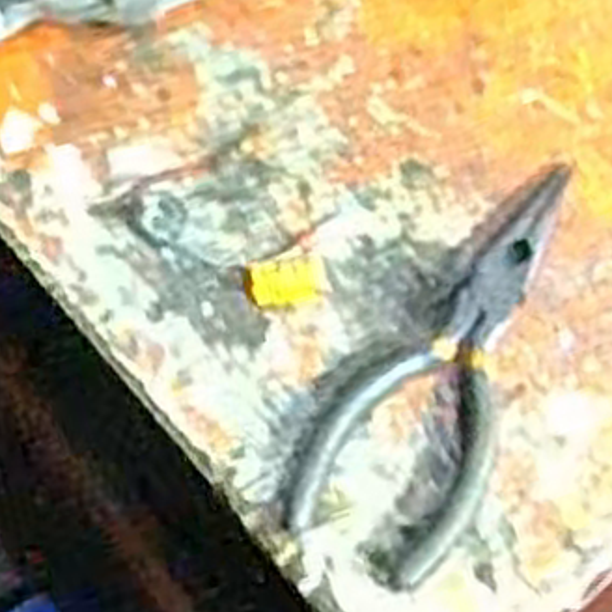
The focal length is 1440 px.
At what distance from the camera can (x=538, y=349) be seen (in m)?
0.455

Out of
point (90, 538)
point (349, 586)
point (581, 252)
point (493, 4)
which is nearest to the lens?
point (349, 586)

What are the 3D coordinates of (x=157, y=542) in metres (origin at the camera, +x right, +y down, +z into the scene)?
(-0.091, 0.145, 0.876)

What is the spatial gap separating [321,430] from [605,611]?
525 mm

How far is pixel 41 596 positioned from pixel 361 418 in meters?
0.490

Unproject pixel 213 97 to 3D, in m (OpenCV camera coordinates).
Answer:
(-0.032, -0.072, 0.500)

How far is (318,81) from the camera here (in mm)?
505

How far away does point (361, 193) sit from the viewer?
48.3cm

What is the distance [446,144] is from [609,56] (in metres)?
0.067

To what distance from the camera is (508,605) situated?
42.0 cm

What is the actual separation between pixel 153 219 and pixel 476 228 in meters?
0.107

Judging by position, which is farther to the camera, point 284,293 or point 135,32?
point 135,32

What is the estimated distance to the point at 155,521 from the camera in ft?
2.868

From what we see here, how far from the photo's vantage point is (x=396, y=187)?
1.592 feet

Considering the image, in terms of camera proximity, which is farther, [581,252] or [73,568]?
[73,568]

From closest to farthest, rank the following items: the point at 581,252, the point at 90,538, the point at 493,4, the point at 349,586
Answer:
1. the point at 349,586
2. the point at 581,252
3. the point at 493,4
4. the point at 90,538

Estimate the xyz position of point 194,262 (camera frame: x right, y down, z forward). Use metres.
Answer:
(-0.036, -0.014, 0.472)

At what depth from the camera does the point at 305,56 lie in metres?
0.509

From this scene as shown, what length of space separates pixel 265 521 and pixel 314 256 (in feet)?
0.298

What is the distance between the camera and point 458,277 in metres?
0.468

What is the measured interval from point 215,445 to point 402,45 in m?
0.164

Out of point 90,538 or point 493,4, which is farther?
point 90,538

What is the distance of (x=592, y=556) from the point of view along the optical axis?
42.7 cm
